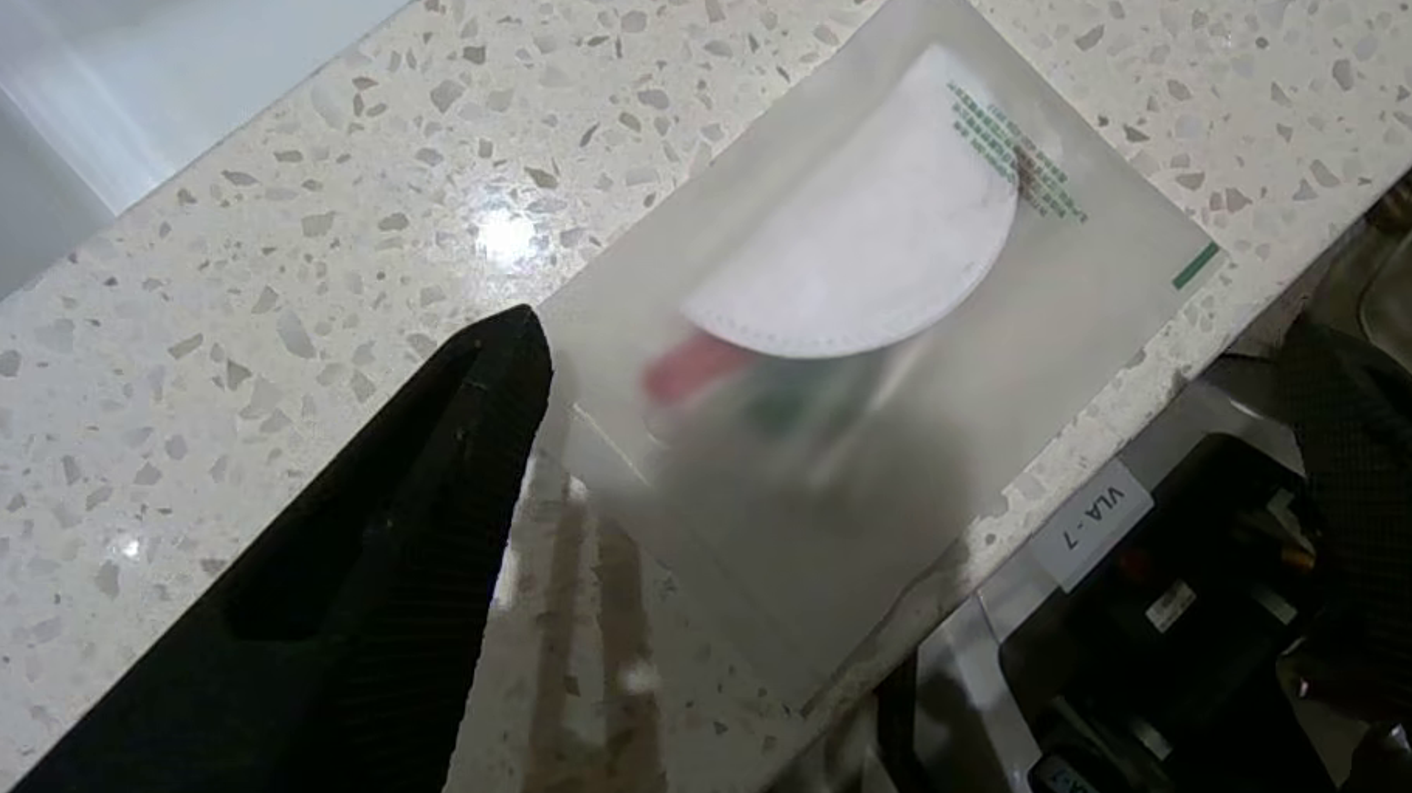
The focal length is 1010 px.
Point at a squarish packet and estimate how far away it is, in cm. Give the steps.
Pixel: (867, 293)
Edges: (637, 542), (1067, 104)
Size in the image = sqrt((1067 - 637)^2 + (542 - 104)^2) = 614 px
True size ≈ 9.9 cm
Depth = focal length * true size / size in the image = 1010 * 9.9 / 614 = 16.3 cm
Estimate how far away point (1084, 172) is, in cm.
16.5
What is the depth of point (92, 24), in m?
0.285
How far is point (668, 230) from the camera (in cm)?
15.8
